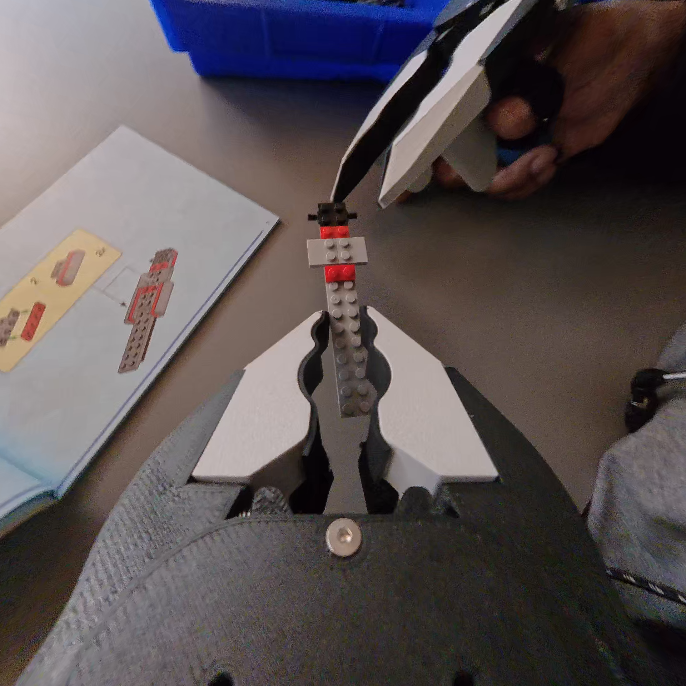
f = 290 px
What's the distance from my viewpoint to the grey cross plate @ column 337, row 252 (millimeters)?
156 millimetres
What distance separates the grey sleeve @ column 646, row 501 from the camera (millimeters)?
154 millimetres
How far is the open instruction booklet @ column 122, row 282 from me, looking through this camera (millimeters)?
173 millimetres
